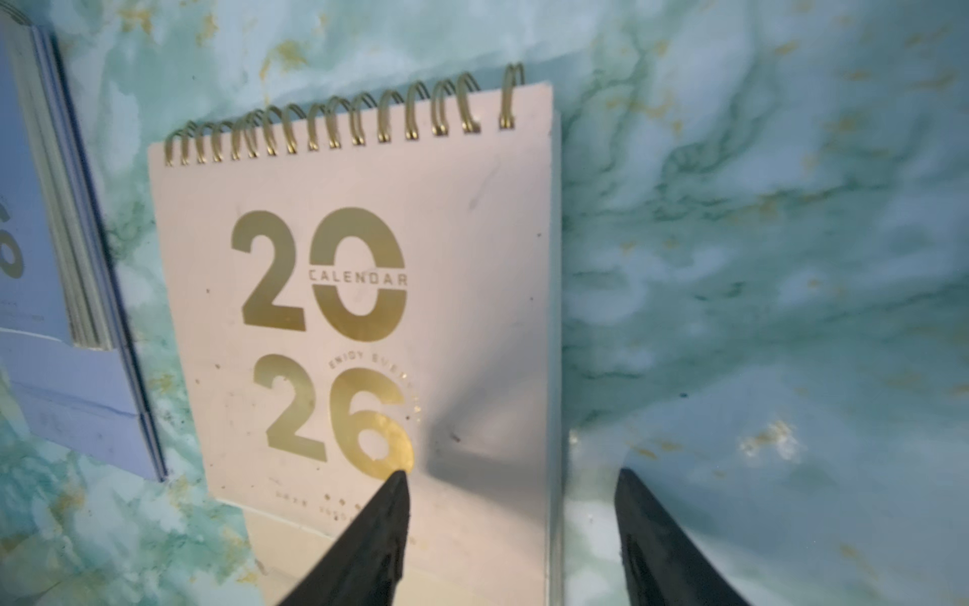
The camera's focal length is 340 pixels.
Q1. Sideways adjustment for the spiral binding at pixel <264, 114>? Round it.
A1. Left by 7 cm.

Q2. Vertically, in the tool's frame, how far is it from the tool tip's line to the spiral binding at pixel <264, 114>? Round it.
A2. Up by 9 cm.

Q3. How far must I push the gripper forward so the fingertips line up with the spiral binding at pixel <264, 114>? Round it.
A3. Around 5 cm.

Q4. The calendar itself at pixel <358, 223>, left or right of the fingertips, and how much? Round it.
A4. Left by 4 cm.

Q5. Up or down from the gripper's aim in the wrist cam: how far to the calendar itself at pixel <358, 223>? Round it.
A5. Up by 6 cm.

